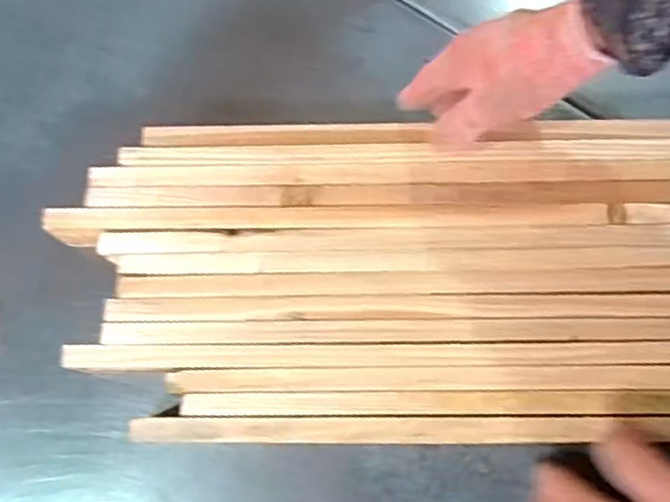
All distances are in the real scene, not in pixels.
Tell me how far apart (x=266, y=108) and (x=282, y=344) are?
8.95 inches

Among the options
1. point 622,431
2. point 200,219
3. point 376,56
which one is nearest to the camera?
point 622,431

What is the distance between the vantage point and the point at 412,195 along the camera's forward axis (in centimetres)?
53.3

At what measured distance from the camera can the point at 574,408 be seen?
0.483 m

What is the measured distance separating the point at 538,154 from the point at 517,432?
0.712 ft

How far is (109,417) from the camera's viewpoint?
55.5 cm

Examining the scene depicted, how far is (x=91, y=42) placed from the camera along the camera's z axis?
25.81 inches

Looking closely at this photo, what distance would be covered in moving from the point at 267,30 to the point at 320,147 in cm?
16.0

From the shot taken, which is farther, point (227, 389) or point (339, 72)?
point (339, 72)

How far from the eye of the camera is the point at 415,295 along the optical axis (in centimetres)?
51.6

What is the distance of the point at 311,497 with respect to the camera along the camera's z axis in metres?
0.525

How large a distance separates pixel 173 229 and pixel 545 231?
291 millimetres

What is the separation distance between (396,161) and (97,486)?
0.347 metres

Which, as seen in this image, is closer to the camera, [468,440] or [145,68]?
[468,440]

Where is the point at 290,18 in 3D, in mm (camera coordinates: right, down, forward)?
(-40, -216, 640)

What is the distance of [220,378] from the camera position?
50.7cm

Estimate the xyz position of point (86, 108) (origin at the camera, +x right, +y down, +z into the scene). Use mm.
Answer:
(-223, -128, 633)

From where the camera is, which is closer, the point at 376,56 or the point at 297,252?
the point at 297,252

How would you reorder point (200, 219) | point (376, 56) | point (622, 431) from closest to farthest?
point (622, 431) → point (200, 219) → point (376, 56)

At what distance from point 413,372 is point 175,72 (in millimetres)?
352

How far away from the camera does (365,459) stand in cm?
53.0

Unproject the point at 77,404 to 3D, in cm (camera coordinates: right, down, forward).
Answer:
(-20.6, 12.4, 56.0)

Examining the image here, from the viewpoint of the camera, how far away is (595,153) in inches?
20.91
